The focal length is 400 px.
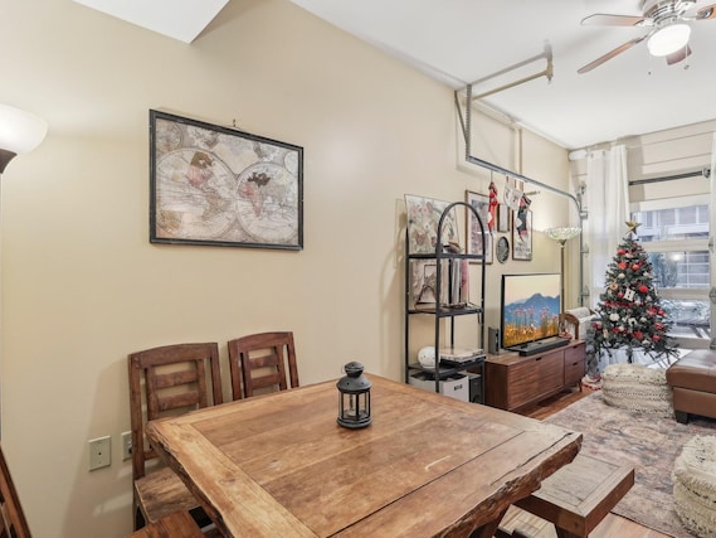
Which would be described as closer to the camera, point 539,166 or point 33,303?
point 33,303

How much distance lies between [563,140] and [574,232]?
1.26m

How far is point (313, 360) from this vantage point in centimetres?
249

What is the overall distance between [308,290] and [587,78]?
2970 millimetres

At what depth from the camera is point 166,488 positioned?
5.22 ft

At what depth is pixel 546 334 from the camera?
164 inches

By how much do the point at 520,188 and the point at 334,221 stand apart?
111 inches

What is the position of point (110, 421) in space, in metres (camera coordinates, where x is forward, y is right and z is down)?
(1.75, -1.10, 0.68)

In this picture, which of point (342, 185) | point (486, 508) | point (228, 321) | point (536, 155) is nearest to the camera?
point (486, 508)

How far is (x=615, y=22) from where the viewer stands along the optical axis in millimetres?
2257

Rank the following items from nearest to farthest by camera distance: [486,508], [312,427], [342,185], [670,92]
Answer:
[486,508], [312,427], [342,185], [670,92]

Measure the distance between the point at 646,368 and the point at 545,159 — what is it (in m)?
2.59

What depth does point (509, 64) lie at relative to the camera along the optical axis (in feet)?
10.3

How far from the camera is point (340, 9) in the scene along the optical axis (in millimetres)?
2441

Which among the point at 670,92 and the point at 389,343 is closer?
the point at 389,343

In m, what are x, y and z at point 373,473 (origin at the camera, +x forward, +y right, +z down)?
(1.06, 0.04, 0.55)

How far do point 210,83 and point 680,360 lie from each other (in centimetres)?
427

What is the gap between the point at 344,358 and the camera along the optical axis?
2.67m

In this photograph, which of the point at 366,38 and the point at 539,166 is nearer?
the point at 366,38

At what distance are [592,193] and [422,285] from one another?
3.38 meters

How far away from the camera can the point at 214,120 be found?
2.07m

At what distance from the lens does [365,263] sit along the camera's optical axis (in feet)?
9.22

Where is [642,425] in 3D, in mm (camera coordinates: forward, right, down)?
(3316, 2351, 1291)
